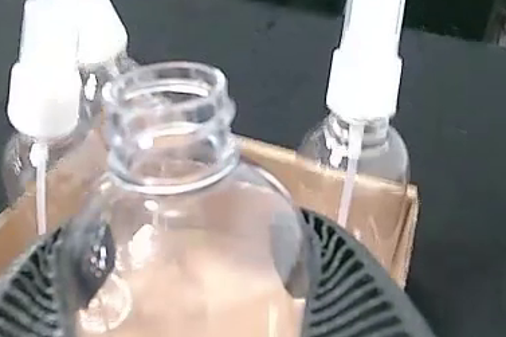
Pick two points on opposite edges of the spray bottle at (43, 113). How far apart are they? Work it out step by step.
Physical size ≈ 2.1 cm
Endpoints: (8, 111), (80, 117)
Apparent size = √((80 − 8)² + (117 − 111)²) = 72 px
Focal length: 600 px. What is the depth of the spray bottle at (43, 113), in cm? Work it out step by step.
Distance = focal length × physical size ÷ apparent size = 600 × 2.1 ÷ 72 = 17.5 cm
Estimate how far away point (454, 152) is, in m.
0.332
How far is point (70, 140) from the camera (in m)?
0.196
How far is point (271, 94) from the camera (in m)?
0.369
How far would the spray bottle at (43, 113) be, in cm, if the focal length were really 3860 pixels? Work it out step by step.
Distance = focal length × physical size ÷ apparent size = 3860 × 2.1 ÷ 72 = 112.6 cm
